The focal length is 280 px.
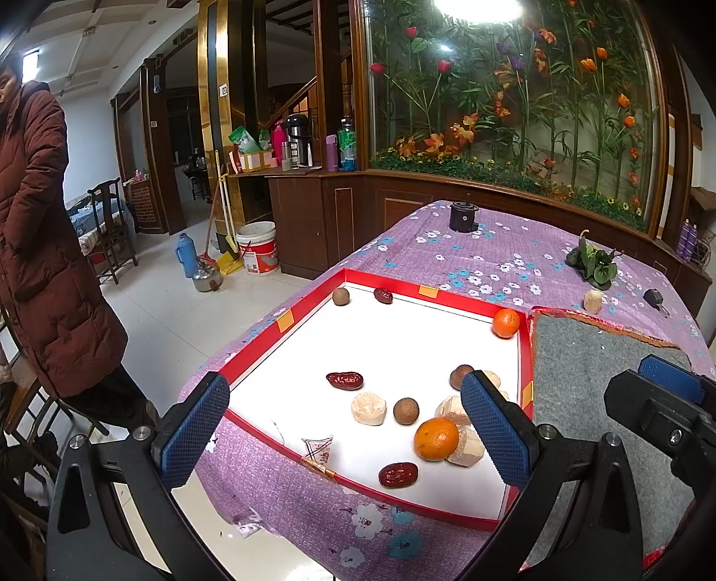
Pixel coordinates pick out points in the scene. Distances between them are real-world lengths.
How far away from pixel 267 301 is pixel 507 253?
1.514m

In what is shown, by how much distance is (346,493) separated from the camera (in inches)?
6.21

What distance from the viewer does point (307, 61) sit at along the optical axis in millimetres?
3326

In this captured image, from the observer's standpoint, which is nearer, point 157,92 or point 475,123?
point 475,123

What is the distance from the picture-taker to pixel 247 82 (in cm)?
164.2

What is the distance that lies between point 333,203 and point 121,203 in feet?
8.905

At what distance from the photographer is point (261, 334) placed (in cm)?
26.9

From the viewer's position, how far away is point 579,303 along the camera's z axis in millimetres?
339

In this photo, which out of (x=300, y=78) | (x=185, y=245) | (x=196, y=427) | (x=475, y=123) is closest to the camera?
(x=196, y=427)

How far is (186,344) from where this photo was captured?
1.416 meters

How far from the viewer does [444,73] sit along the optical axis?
1032 millimetres

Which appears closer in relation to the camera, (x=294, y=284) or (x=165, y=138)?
(x=294, y=284)

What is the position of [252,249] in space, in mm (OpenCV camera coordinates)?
(-668, -314, 1921)

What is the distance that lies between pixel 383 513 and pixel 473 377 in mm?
129

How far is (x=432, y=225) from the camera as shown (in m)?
0.622

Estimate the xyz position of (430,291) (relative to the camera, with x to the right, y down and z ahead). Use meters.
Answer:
(0.113, -0.002, 0.347)

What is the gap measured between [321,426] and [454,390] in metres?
0.125

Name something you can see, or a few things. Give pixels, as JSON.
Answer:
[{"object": "white floor", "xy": [272, 316]}]
